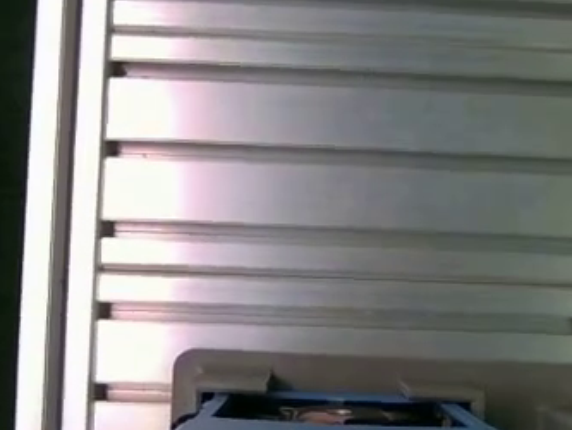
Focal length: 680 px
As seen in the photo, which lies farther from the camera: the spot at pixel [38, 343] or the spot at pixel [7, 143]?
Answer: spot at pixel [7, 143]
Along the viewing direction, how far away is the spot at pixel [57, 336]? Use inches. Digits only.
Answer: 13.3
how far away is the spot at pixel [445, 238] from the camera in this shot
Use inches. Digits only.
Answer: 13.1
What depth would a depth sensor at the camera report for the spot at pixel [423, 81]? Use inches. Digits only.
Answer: 13.5
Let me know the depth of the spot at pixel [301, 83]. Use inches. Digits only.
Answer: 13.5
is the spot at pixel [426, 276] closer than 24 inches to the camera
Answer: Yes.
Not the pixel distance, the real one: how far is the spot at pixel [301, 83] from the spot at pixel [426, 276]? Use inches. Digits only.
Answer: 4.5
